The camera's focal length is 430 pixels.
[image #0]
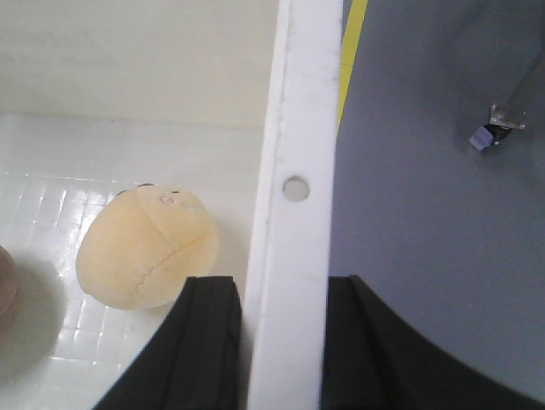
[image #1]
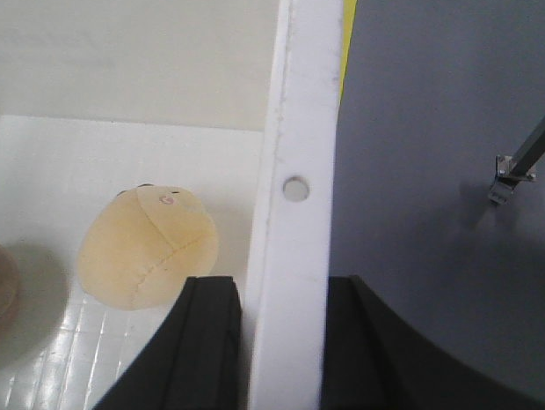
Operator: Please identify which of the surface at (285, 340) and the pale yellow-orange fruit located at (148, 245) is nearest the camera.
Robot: The surface at (285, 340).
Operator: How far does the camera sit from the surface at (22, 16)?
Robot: 256 mm.
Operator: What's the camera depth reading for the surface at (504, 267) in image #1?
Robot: 1120 mm.
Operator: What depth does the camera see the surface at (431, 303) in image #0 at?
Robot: 1080 mm.
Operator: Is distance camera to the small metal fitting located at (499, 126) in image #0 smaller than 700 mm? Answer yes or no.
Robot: No.
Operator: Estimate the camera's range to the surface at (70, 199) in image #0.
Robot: 344 mm.
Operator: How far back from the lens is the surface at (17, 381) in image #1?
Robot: 314 mm.
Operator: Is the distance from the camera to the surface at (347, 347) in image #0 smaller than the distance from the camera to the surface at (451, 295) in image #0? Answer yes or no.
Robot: Yes.
